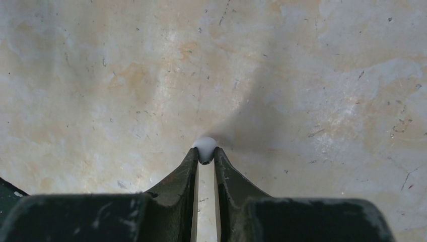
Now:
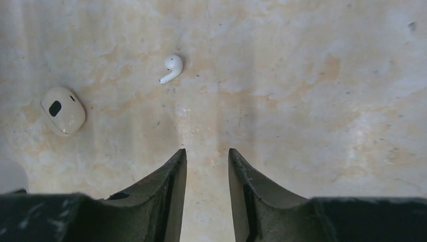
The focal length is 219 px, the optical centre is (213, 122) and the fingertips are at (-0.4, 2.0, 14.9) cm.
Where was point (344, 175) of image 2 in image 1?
[327, 133]
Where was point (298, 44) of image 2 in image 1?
out of view
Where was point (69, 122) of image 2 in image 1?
out of view
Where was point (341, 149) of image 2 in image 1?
[340, 98]
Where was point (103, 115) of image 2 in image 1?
out of view
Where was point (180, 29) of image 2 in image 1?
out of view
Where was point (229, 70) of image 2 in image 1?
out of view
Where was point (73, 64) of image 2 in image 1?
out of view
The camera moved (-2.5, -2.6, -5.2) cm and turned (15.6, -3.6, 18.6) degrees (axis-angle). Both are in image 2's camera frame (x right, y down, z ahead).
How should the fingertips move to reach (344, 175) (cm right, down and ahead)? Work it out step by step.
Match in image 1: (327, 133)
Lens distortion: small
With the camera's turn undone = (327, 133) rotated by (-15.6, 3.6, -18.6) degrees = (356, 153)
Disparity in y = 153 − 175 = -22 px
Pixels from centre = 153 − 122 = 31 px
Depth = (focal length × move down − pixels from centre × move ahead) ÷ disparity = (219 × (-2.6) − 31 × (-5.2)) ÷ (-22) = (-569.4 − (-161.2)) ÷ (-22) = -408.2 ÷ (-22) = 18.6 cm
Right of the camera ≈ 11.3 cm
Down from the camera ≈ 4.6 cm
Offset = (right, down, depth) − fingertips = (11.3, 4.6, 18.6) − (-0.4, 2.0, 14.9) = (11.7, 2.6, 3.7) cm
Is that point where the fingertips would close? no
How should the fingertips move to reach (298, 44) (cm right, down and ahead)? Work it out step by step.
Match in image 1: out of view, so can't triangulate
Depth by eye ≈ 17.6 cm
Right of the camera = (x − centre x) × depth ÷ focal length = (298 − 213) × 17.6 ÷ 219 = 6.8 cm
Down from the camera = (y − centre y) × depth ÷ focal length = (44 − 122) × 17.6 ÷ 219 = -6.3 cm
Offset = (right, down, depth) − fingertips = (6.8, -6.3, 17.6) − (-0.4, 2.0, 14.9) = (7.2, -8.3, 2.7) cm
Is that point where the fingertips would close? no
